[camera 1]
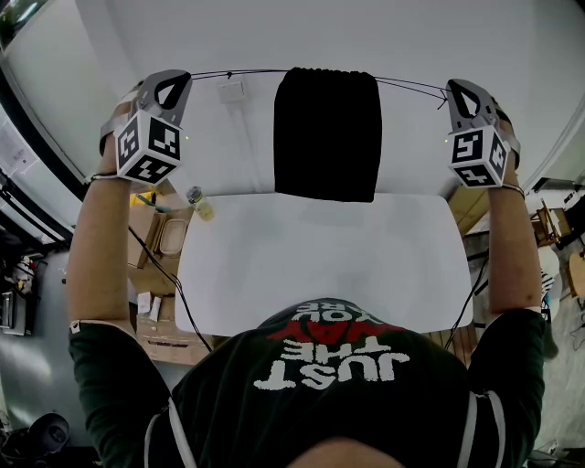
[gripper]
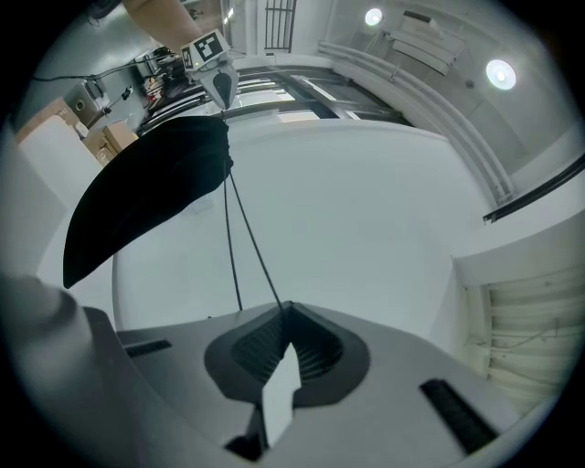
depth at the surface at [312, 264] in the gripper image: 48.1 cm
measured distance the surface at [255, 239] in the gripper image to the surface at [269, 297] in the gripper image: 20.8 cm
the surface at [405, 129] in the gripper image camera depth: 95.2 cm
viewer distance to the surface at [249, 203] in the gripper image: 53.4 cm
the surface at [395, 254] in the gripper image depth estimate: 52.6 cm
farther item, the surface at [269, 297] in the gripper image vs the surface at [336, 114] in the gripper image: the surface at [336, 114] in the gripper image
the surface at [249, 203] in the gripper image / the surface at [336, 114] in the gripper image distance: 151.3 cm
